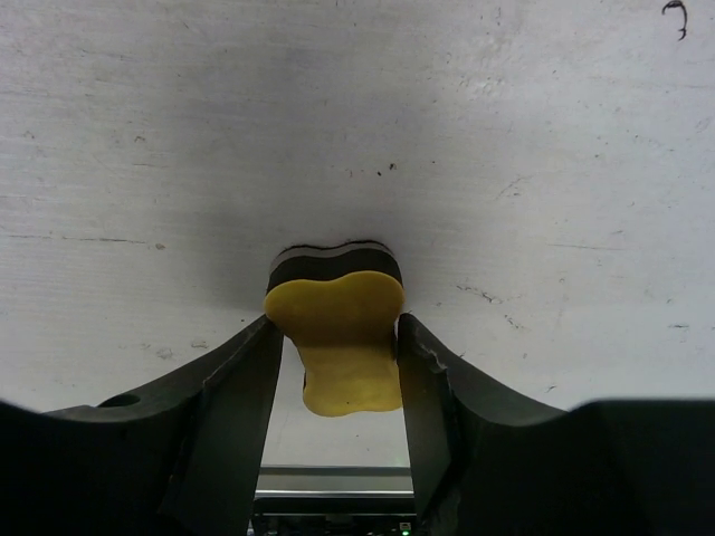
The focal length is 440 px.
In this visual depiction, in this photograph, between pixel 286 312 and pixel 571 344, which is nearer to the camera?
pixel 286 312

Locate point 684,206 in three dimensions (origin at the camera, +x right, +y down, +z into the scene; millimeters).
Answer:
(96, -20, 127)

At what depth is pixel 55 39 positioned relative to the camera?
0.302 feet

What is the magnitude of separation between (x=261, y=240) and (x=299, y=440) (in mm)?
130

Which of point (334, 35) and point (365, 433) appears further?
point (365, 433)

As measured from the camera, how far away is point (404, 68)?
0.099m

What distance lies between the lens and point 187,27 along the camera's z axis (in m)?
0.091

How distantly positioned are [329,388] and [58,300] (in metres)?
0.096

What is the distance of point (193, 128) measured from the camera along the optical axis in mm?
107

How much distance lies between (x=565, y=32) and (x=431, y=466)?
97 mm

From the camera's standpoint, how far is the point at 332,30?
9.3 centimetres

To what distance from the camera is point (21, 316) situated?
15.1cm

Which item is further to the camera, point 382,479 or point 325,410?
point 382,479

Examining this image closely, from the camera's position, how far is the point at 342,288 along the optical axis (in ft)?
0.400

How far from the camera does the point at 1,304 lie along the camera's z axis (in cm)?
14.7

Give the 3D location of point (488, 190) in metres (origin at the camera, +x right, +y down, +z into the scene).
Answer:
(0.036, -0.023, 0.122)

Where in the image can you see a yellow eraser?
(341, 335)

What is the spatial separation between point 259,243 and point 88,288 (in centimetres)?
6.2
